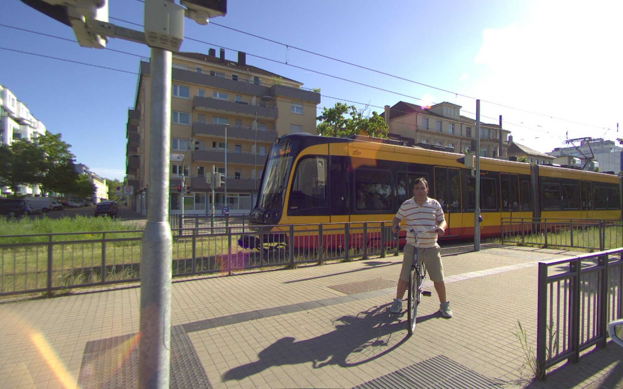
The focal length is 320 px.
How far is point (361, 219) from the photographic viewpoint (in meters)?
8.38

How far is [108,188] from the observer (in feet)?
106

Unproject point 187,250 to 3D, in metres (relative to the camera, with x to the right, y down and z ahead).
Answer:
(-3.60, 1.47, 9.09)

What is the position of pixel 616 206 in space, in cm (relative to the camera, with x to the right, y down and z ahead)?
(1930, 62, 2038)

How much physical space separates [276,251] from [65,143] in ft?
224

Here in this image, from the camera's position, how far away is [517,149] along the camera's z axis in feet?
239

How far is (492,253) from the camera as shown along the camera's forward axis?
27.6 ft

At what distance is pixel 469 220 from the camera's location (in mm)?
12028

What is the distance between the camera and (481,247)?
9.76 meters

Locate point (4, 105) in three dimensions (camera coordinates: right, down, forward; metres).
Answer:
(-66.16, -18.81, 68.32)

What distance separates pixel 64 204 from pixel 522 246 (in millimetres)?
88245

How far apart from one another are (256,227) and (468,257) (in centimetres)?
516

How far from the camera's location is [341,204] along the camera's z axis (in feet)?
29.9

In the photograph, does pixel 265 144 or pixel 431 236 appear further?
pixel 265 144

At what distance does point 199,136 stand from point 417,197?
114 ft

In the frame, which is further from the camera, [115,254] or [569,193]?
[569,193]

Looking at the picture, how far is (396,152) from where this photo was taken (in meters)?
10.1

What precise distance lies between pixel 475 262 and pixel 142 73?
7447 mm

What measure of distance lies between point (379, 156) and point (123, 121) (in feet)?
158

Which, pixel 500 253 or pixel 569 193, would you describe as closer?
pixel 500 253

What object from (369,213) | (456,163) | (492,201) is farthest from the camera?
(492,201)

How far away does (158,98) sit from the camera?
180 centimetres

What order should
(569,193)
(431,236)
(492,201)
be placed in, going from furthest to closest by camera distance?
(569,193)
(492,201)
(431,236)
